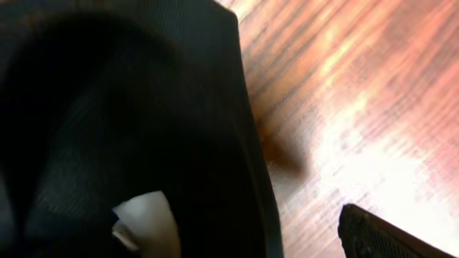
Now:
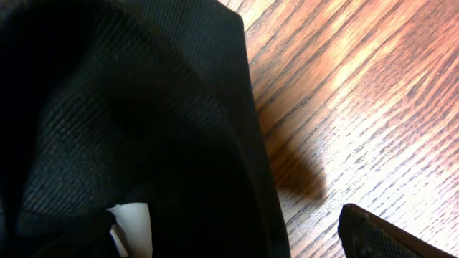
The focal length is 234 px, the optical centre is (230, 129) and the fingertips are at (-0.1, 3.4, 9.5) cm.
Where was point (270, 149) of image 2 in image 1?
[261, 136]
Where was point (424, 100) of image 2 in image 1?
[404, 90]
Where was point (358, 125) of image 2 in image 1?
[343, 113]
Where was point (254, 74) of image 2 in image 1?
[246, 65]
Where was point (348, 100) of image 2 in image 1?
[333, 90]
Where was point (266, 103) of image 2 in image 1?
[258, 93]
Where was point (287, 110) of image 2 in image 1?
[278, 99]
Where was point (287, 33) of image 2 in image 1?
[277, 26]
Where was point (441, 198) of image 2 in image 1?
[418, 179]
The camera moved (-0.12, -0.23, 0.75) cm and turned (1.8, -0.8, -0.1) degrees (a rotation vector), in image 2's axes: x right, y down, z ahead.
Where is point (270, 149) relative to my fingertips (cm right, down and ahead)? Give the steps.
Match in image 1: (261, 136)
Lens distortion: small
With the camera's turn undone = (261, 136) rotated by (-1.8, 0.8, 0.1) degrees = (264, 143)
Parallax in x = 264 - 270 = -6 px, too small to triangulate
Depth by eye ~ 10.2 cm
Right of the camera = (x - centre x) * depth / focal length = (270 - 230) * 10.2 / 234 = 1.7 cm
Down from the camera = (y - centre y) * depth / focal length = (149 - 129) * 10.2 / 234 = 0.9 cm
From the fingertips = (right, down, depth) - fingertips = (1.7, 0.9, 10.2) - (-0.1, 3.4, 9.5) = (1.8, -2.5, 0.7) cm
Is that point where the fingertips would close? no
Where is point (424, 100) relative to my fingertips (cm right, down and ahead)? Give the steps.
Match in image 1: (404, 90)
Lens distortion: small
With the camera's turn undone = (404, 90) rotated by (-1.8, 0.8, 0.1) degrees = (408, 97)
Parallax in x = 408 - 424 = -16 px
Pixels from centre = 408 - 230 = 178 px
Depth = (focal length * move right - pixels from centre * move ahead) / parallax = (234 * (-0.12) - 178 * 0.75) / (-16) = (-28.08 - 133.5) / (-16) = -161.58 / (-16) = 10.1 cm
Right of the camera = (x - centre x) * depth / focal length = (424 - 230) * 10.1 / 234 = 8.4 cm
Down from the camera = (y - centre y) * depth / focal length = (100 - 129) * 10.1 / 234 = -1.3 cm
From the fingertips = (right, down, depth) - fingertips = (8.4, -1.3, 10.1) - (-0.1, 3.4, 9.5) = (8.5, -4.7, 0.6) cm
Is that point where the fingertips would close? no
